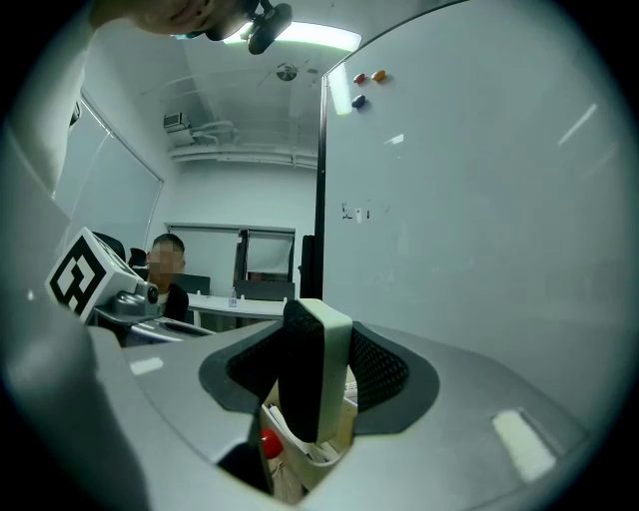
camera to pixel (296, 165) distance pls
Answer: 208.8 centimeters
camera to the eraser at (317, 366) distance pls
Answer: 7.4 centimeters
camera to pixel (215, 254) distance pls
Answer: 196.6 centimeters
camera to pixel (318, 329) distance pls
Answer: 7.5 centimeters
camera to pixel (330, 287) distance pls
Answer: 20.1 centimeters
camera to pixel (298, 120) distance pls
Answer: 190.3 centimeters
